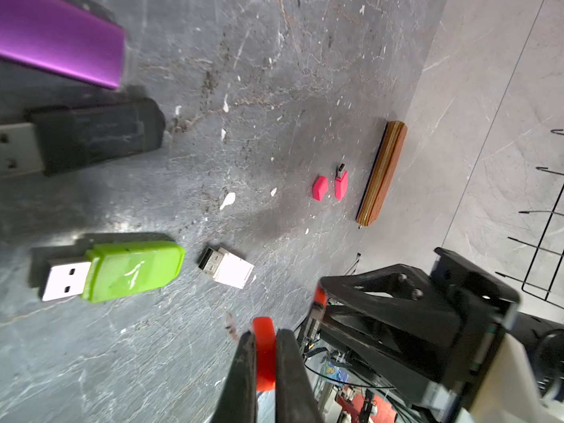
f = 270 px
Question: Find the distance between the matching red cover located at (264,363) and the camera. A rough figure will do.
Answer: around 9 centimeters

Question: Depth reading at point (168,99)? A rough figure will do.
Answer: around 10 centimeters

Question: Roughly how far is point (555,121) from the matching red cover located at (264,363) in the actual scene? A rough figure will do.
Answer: around 82 centimeters

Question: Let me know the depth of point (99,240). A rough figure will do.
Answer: around 10 centimeters

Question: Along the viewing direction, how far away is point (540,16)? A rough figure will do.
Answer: around 60 centimeters

